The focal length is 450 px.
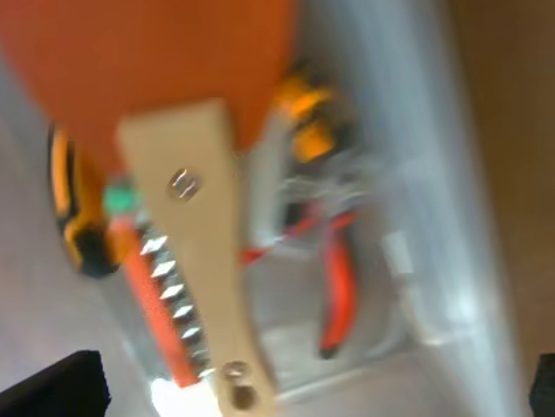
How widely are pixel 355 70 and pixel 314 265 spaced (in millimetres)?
101

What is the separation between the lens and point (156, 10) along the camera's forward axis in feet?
0.482

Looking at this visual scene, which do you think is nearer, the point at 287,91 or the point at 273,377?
the point at 287,91

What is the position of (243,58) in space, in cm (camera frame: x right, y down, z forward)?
(-1.1, -5.1, 15.2)

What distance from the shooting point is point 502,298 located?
241 mm

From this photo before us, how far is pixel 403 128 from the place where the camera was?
215 mm

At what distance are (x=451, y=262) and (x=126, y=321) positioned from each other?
18.0 centimetres

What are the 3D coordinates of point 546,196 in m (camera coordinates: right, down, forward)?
(0.142, -0.006, 0.223)

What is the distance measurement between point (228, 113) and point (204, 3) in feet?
0.117

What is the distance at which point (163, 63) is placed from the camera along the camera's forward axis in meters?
0.151

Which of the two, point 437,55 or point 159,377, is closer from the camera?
point 437,55

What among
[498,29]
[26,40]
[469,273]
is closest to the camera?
[26,40]

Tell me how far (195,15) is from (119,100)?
0.038 m

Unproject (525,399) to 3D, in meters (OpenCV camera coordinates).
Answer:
(0.153, 0.118, 0.261)

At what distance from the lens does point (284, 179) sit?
179 mm

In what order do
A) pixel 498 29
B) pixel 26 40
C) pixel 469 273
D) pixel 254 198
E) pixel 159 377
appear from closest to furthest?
pixel 26 40 < pixel 254 198 < pixel 498 29 < pixel 469 273 < pixel 159 377

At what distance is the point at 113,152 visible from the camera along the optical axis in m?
0.158

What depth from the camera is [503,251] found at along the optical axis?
232 mm

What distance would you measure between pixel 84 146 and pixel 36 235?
0.336 ft

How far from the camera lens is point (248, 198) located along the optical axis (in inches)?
6.95

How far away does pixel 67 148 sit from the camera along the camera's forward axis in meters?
0.159

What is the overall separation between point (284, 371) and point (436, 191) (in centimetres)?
13.3
